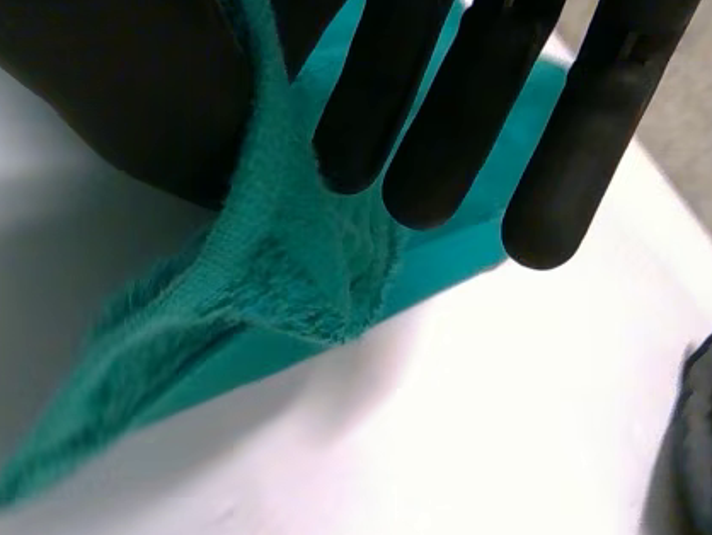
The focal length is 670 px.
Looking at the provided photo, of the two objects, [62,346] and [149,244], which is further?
[149,244]

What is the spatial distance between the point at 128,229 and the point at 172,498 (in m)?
0.06

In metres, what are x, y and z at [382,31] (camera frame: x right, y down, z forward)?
(0.005, -0.046, 0.129)

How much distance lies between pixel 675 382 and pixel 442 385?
0.607 feet

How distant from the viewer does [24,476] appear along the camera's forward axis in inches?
4.60

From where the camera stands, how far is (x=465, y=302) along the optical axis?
0.807 ft

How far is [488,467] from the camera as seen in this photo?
0.21 m

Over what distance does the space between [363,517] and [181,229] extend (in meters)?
0.09

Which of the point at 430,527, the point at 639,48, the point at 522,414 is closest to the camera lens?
the point at 639,48

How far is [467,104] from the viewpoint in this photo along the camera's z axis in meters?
0.13

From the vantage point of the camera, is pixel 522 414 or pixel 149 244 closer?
pixel 149 244

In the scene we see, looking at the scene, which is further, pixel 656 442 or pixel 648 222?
pixel 648 222

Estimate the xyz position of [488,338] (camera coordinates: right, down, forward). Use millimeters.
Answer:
(47, 25, 244)

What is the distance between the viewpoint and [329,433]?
0.562 feet

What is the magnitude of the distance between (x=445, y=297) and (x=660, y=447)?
12.9cm

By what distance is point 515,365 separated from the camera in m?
0.25

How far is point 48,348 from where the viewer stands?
0.440ft

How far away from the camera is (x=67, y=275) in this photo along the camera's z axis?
14.5 cm

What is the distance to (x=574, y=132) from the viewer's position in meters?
0.12

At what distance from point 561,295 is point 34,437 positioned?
0.24 metres

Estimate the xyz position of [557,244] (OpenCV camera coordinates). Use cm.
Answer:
(3.6, -0.4, 12.1)

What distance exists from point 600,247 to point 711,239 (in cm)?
26.5

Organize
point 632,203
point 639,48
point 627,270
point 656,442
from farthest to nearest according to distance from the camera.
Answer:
point 632,203 > point 627,270 > point 656,442 > point 639,48
